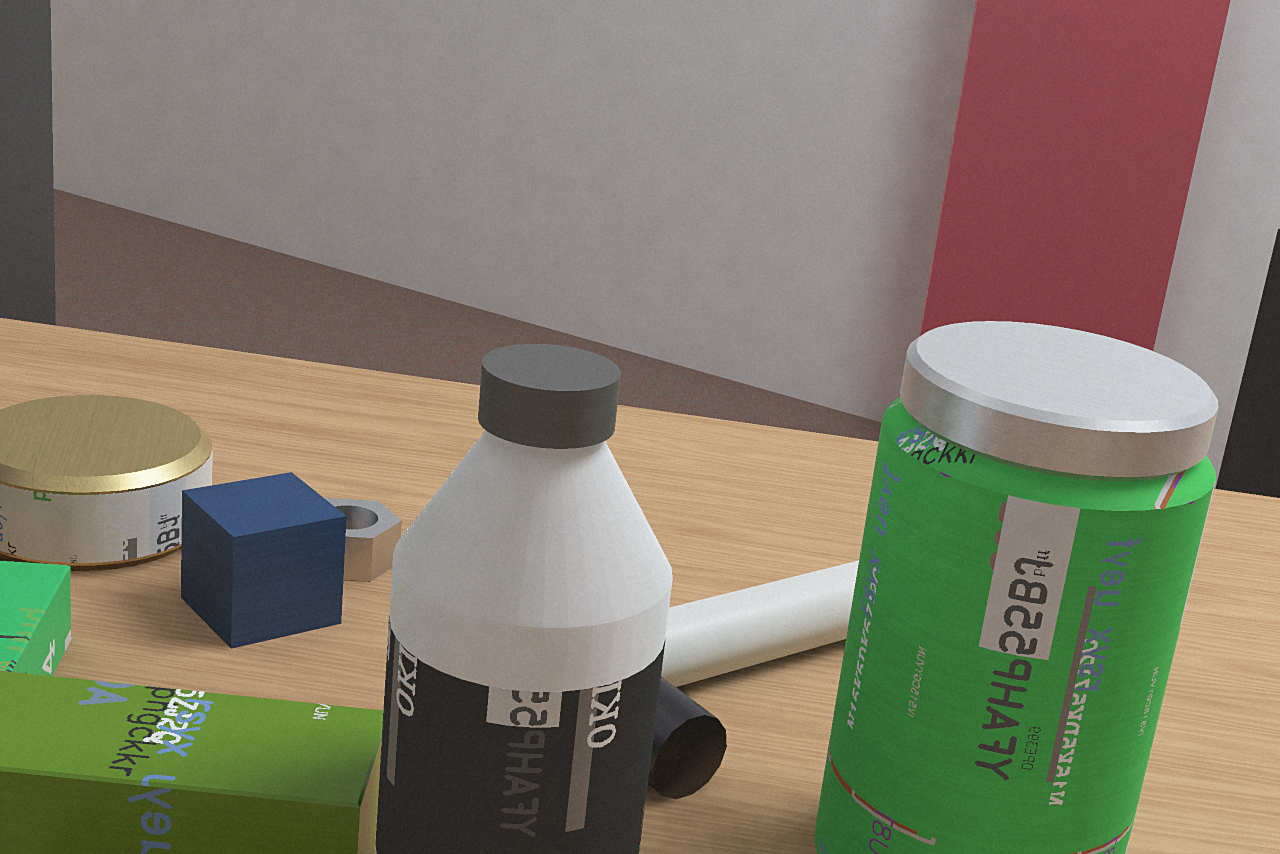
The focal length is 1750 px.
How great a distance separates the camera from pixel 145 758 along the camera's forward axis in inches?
16.59

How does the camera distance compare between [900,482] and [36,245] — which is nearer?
[900,482]

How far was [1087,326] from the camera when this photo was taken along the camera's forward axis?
2512 mm

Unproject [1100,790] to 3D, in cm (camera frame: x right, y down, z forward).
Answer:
(11.3, 8.9, 43.0)

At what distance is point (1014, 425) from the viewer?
1.308ft

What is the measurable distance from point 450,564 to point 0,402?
1.392ft

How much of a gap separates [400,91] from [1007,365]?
284.0 cm

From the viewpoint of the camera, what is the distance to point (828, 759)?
1.540 ft

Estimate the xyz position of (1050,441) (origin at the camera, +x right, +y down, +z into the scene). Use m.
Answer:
(0.093, 0.003, 0.397)

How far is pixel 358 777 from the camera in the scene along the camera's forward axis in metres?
0.423

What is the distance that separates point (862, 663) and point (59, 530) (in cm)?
28.9

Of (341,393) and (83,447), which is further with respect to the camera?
(341,393)

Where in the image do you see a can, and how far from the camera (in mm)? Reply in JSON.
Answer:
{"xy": [96, 480], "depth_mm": 584}

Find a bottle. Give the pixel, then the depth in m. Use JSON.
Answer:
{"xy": [525, 630], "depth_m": 0.365}

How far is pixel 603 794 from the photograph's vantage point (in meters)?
0.388

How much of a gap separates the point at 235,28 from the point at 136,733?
3.060 metres

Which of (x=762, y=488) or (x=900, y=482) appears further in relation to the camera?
(x=762, y=488)

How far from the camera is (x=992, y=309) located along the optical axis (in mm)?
2520

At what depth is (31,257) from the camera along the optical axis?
1.443 meters
